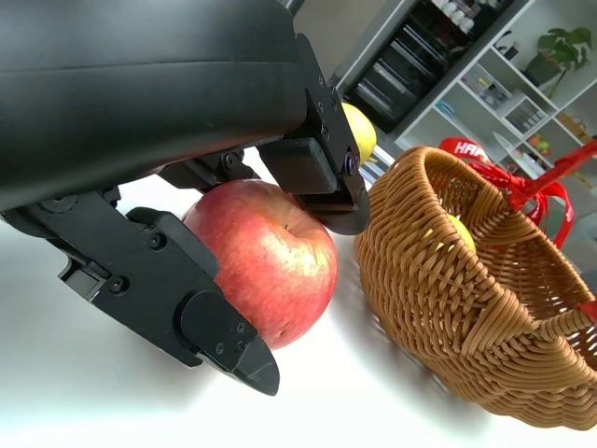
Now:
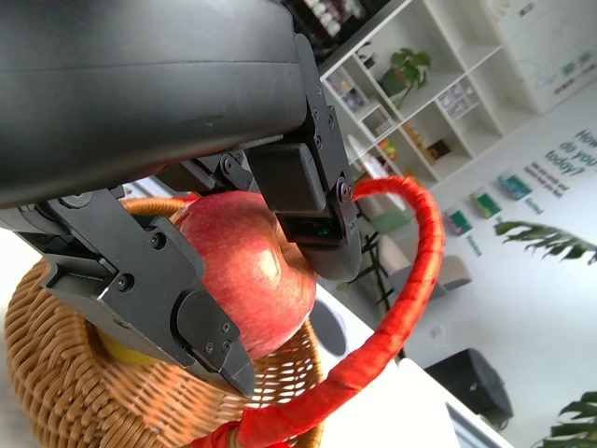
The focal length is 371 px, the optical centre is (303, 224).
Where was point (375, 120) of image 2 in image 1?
[521, 115]
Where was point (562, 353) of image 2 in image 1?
out of view
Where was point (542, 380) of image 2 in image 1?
out of view
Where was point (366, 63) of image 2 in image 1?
[506, 55]
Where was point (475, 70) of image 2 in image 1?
out of view
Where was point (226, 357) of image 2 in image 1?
on the gripper
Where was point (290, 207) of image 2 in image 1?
moved
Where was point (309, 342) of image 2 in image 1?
[575, 286]
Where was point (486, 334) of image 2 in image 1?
out of view
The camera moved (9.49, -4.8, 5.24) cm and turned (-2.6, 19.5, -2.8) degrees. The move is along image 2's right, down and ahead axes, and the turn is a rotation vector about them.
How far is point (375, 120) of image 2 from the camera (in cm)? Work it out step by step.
Match in image 1: (521, 115)
Lens distortion: small
Without the rotation = (521, 115) rotated by (2.6, -19.5, 2.8) degrees = (381, 118)
Disparity in x = 381 - 375 = 6 px, too small to triangulate
Depth ~ 364.6 cm
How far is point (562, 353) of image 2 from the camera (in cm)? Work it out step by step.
Match in image 1: out of view, so can't triangulate
Depth ~ 221.0 cm
